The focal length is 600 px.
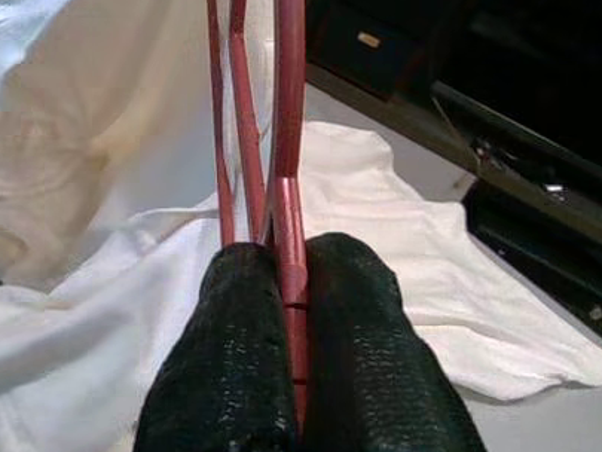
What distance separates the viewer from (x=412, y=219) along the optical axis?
676mm

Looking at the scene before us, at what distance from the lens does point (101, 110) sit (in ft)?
0.778

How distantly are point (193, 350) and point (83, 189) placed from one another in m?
0.223

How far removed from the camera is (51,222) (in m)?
0.271

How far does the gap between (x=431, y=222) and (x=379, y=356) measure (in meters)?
0.645

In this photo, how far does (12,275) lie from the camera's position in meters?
0.288

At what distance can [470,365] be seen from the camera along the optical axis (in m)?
0.484

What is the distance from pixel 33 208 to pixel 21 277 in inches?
1.90

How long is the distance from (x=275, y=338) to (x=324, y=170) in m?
0.600

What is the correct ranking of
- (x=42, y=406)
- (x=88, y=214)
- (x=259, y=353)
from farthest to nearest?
(x=88, y=214) → (x=42, y=406) → (x=259, y=353)

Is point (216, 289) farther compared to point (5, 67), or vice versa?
point (5, 67)

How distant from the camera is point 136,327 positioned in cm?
20.1

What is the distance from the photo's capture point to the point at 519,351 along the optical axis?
0.538 metres

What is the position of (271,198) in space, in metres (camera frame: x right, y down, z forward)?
(-0.005, -0.004, 0.092)

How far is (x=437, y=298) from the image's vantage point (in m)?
0.551

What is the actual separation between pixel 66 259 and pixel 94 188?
4.5 centimetres

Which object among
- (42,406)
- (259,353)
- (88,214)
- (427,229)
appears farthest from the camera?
(427,229)

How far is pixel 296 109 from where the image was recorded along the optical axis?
0.089m

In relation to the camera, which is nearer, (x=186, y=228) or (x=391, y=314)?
(x=391, y=314)

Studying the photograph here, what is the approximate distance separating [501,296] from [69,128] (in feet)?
1.633

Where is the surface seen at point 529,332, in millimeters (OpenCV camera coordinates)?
(215, 100, 598)

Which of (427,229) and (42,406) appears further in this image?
(427,229)

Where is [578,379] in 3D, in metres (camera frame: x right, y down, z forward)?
(0.238, 0.132, 0.551)
